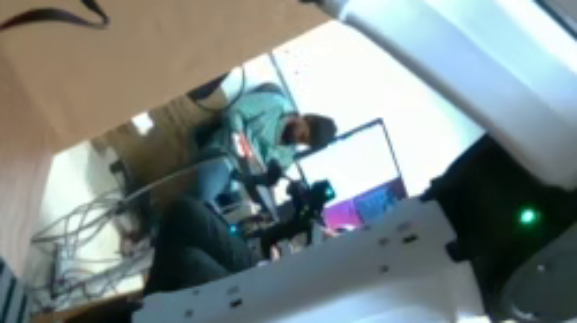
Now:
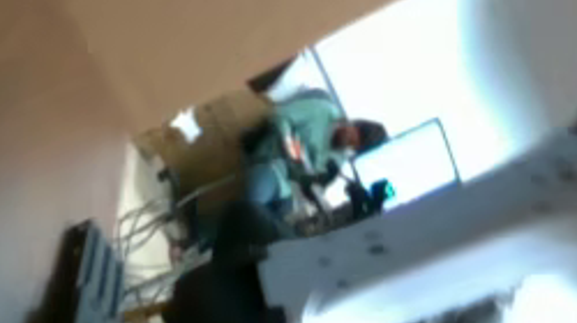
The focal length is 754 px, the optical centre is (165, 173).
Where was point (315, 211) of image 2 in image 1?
[258, 209]
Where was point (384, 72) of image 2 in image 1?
[341, 69]
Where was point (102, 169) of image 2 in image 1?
[16, 195]
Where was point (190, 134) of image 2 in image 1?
[143, 128]
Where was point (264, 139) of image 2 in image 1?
[216, 133]
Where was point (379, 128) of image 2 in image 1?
[330, 122]
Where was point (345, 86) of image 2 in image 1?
[297, 81]
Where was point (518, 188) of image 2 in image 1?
[364, 250]
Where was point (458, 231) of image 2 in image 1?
[309, 294]
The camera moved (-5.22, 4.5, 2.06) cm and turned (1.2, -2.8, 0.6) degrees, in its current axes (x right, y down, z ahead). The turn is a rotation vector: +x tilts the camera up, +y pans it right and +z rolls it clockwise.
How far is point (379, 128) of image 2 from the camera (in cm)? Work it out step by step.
In image 1: (330, 122)
Lens distortion: small
Corrected for the turn = (330, 122) rotated by (-1.2, 2.8, -0.6) degrees = (368, 135)
Parallax in x = 368 - 379 = -11 px
Pixels from centre = 368 - 165 = 203 px
Depth = (focal length * move right - pixels from centre * move ahead) / parallax = (754 * (-5.22) - 203 * 2.06) / (-11) = (-3935.88 - 418.18) / (-11) = -4354.06 / (-11) = 395.8 cm
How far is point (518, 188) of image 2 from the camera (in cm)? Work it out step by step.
In image 1: (364, 250)
Lens distortion: small
Corrected for the turn = (364, 250) rotated by (-1.2, 2.8, -0.6) degrees = (405, 265)
Parallax in x = 405 - 518 = -113 px
Pixels from centre = 405 - 165 = 240 px
Depth = (focal length * move right - pixels from centre * move ahead) / parallax = (754 * (-5.22) - 240 * 2.06) / (-113) = (-3935.88 - 494.4) / (-113) = -4430.28 / (-113) = 39.2 cm
